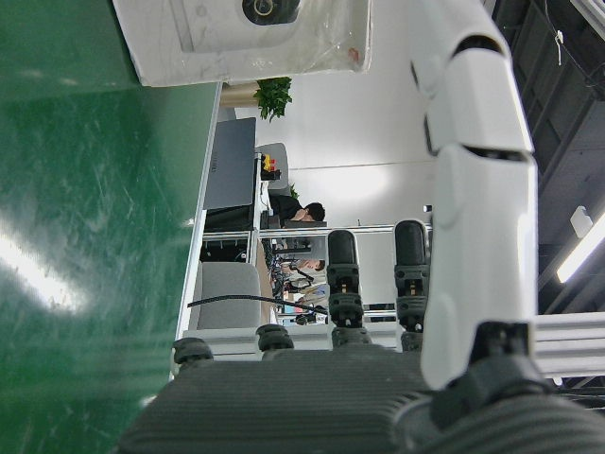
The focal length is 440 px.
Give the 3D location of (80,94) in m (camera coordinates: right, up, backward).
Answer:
(-0.109, 0.067, -0.214)

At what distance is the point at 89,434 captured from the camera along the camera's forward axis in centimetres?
20.6

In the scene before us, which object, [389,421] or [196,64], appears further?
[196,64]

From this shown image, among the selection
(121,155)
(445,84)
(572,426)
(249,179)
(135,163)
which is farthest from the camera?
(249,179)

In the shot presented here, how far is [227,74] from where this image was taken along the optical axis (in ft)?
0.948

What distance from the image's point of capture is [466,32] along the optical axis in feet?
0.296

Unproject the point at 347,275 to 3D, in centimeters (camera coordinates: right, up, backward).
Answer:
(2.2, -2.3, -22.3)

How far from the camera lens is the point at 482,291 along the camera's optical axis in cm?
7.3

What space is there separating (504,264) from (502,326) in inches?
0.41

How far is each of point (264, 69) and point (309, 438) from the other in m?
0.255

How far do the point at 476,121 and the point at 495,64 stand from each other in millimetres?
14

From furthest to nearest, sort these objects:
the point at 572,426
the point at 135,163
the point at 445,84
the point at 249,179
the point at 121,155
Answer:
the point at 249,179 > the point at 135,163 > the point at 121,155 > the point at 445,84 > the point at 572,426

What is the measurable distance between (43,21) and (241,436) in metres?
0.195

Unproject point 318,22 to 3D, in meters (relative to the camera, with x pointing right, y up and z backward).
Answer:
(0.009, 0.126, -0.266)

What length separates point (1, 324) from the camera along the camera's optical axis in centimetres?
15.2

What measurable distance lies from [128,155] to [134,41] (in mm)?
73

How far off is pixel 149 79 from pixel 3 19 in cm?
13.3

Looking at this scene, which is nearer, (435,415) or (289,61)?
(435,415)

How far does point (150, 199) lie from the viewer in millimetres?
301

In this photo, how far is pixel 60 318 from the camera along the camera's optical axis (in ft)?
0.615

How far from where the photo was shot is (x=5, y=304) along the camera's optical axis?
0.508ft

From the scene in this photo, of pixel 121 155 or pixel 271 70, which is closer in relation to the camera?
pixel 121 155

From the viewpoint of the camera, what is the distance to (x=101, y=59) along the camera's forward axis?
0.781 ft
